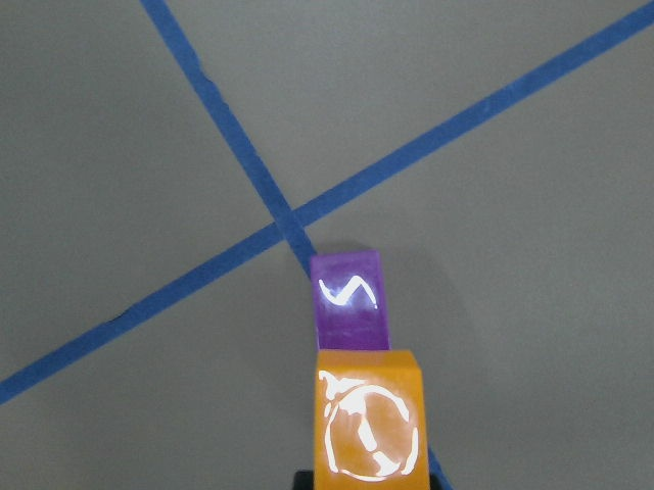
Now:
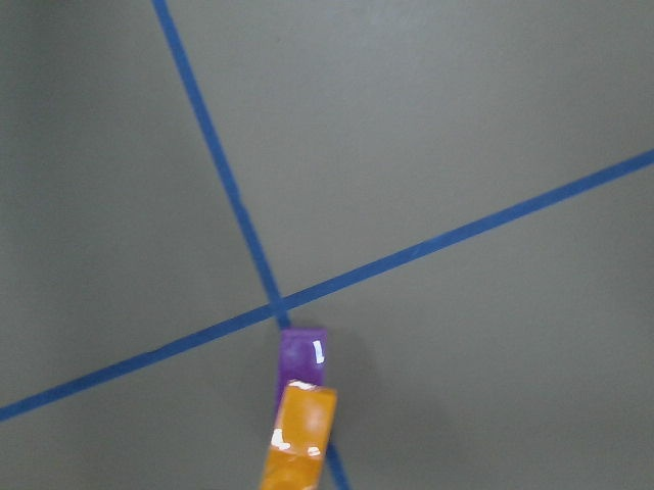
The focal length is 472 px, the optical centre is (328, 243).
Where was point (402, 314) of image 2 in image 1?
[476, 207]
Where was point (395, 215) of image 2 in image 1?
[447, 58]
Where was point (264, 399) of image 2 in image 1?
[291, 361]
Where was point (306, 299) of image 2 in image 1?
[330, 207]
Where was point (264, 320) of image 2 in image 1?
[271, 246]
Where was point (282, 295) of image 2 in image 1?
[292, 207]
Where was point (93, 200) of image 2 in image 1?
out of view
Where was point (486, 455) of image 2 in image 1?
[625, 391]
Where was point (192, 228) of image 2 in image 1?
[142, 126]
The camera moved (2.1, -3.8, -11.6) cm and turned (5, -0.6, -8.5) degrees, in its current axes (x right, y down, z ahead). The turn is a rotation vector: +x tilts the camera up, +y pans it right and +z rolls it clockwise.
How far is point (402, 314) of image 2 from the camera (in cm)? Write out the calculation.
Same point in image 1: (476, 207)
Lens distortion: small
With the camera's turn undone = (476, 207) rotated by (-5, 0.6, 8.5) degrees = (482, 271)
Parallax in x = 482 - 402 = 80 px
Pixels from centre = 482 - 328 = 154 px
Depth = (focal length * move right - pixels from centre * move ahead) / parallax = (472 * 2.1 - 154 * (-11.6)) / 80 = (991.2 - (-1786.4)) / 80 = 2777.6 / 80 = 34.7 cm
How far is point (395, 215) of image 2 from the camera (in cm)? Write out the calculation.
Same point in image 1: (447, 58)
Lens distortion: small
With the camera's turn undone = (447, 58) rotated by (-5, 0.6, 8.5) degrees = (471, 123)
Parallax in y = 123 - 215 = -92 px
Pixels from centre = 123 - 243 = -120 px
Depth = (focal length * move down - pixels from centre * move ahead) / parallax = (472 * (-3.8) - (-120) * (-11.6)) / (-92) = (-1793.6 - 1392) / (-92) = -3185.6 / (-92) = 34.6 cm
